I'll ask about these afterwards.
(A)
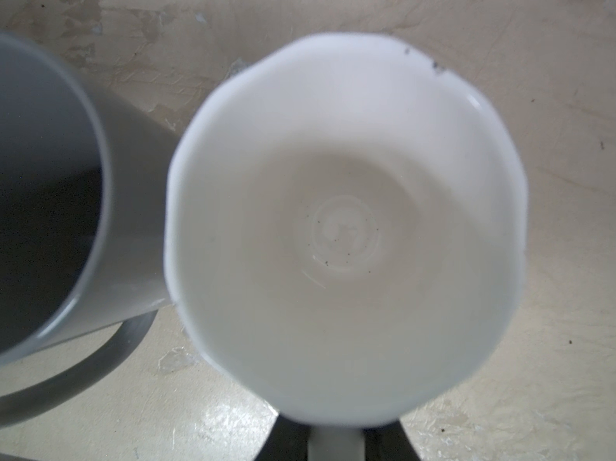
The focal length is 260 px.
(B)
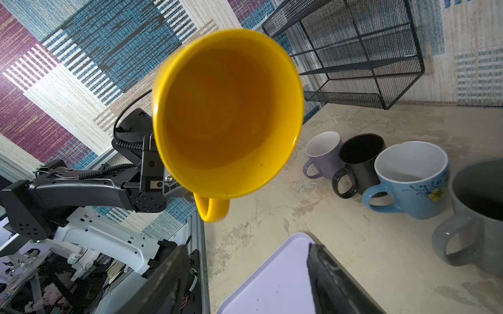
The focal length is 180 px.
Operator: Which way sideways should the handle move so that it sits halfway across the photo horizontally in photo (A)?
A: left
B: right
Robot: B
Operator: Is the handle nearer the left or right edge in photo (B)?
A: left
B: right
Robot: B
